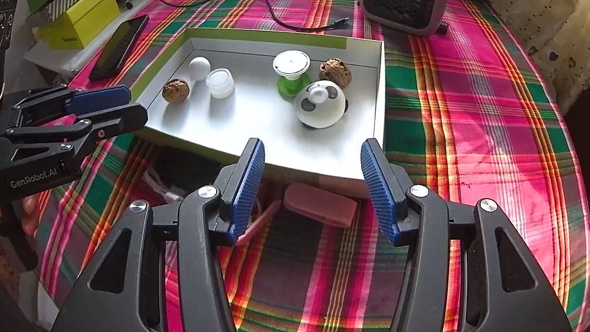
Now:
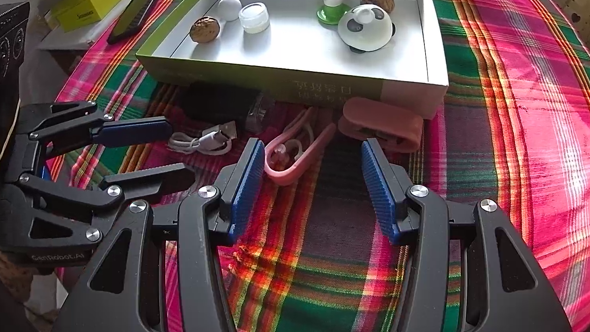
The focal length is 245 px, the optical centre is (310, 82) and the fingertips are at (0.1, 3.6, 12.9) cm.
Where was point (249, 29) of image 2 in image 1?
[215, 95]
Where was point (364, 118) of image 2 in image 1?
[302, 203]
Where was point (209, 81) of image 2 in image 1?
[178, 147]
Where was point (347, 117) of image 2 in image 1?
[288, 201]
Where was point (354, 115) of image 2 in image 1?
[294, 199]
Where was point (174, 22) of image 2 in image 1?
[148, 79]
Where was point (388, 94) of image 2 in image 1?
[325, 183]
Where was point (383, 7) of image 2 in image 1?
[339, 83]
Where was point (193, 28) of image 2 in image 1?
[165, 90]
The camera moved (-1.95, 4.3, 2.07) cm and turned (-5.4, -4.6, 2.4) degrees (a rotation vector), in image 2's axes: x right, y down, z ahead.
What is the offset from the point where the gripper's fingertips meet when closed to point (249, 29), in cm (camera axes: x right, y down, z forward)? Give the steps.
Match in image 1: (215, 95)
Lens distortion: small
Without the rotation = (215, 95) rotated by (5.4, 4.6, -2.4) degrees = (237, 75)
Disparity in y = 75 - 29 = 46 px
Pixels from centre = 75 - 82 = -7 px
Depth = (focal length × move down - pixels from centre × move ahead) / disparity = (245 × 4.3 - (-7) × 2.07) / 46 = (1053.5 - (-14.49)) / 46 = 1067.99 / 46 = 23.2 cm
Right of the camera ≈ -6.1 cm
Down from the camera ≈ -5.2 cm
From the fingertips = (right, down, depth) - fingertips = (-6.1, -5.2, 23.2) - (0.1, 3.6, 12.9) = (-6.2, -8.8, 10.3) cm
Would the fingertips close on that exact spot? no
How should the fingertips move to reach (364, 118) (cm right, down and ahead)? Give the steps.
Match in image 1: (302, 203)
Lens distortion: too large to triangulate
Depth by eye ≈ 12.7 cm
Right of the camera = (x - centre x) × depth / focal length = (364 - 310) × 12.7 / 245 = 2.8 cm
Down from the camera = (y - centre y) × depth / focal length = (118 - 82) × 12.7 / 245 = 1.9 cm
From the fingertips = (right, down, depth) - fingertips = (2.8, 1.9, 12.7) - (0.1, 3.6, 12.9) = (2.7, -1.7, -0.2) cm
Would the fingertips close on that exact spot? maybe
